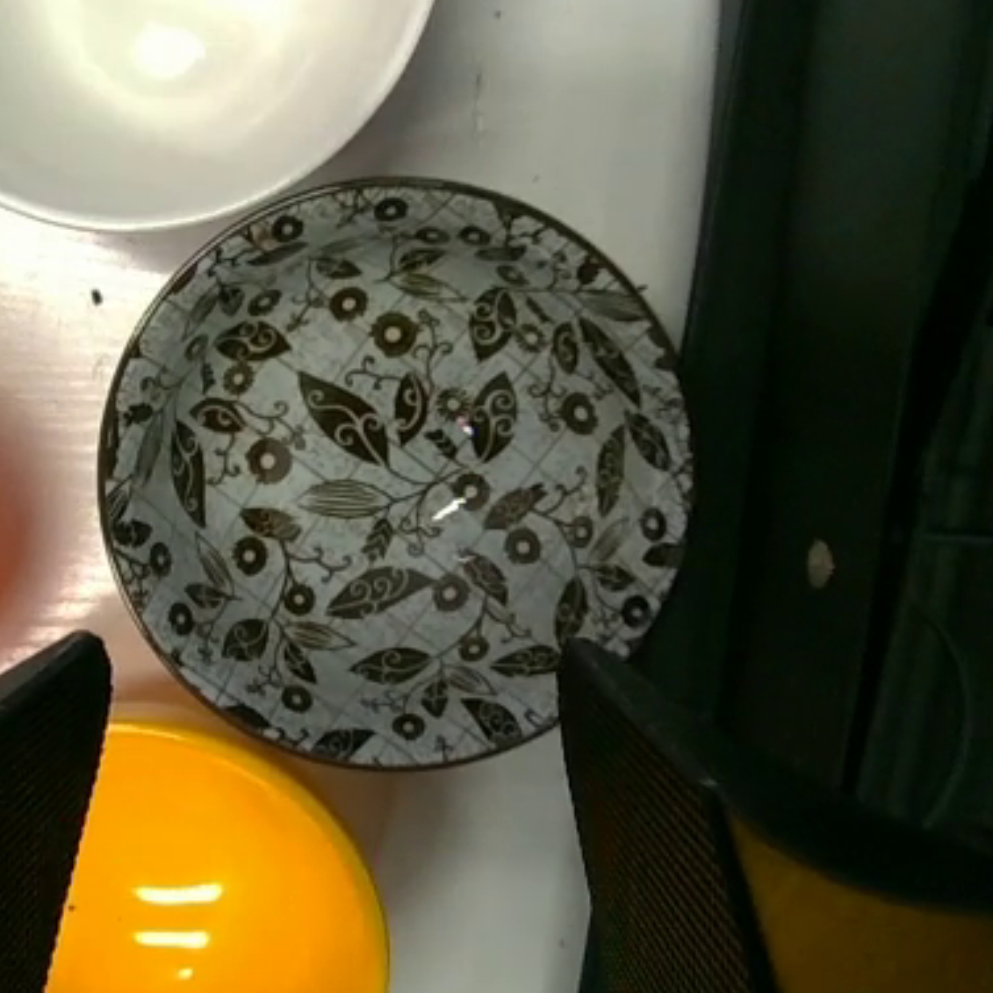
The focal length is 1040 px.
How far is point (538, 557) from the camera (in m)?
0.239
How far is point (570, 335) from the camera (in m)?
0.218
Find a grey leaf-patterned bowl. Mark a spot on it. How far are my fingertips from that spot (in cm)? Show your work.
Where the fingertips would meet: at (329, 656), depth ≈ 14.9 cm
Grey leaf-patterned bowl: at (393, 446), depth ≈ 24.7 cm
Ahead = object depth − fingertip depth = 24.7 − 14.9 = 9.8 cm
Right of the fingertips ≈ 1.2 cm
Down from the fingertips ≈ -3.8 cm
Distance = √(ahead² + right² + down²) = √(9.8² + 1.2² + (-3.8)²) = 10.6 cm
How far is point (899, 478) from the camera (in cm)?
15.0
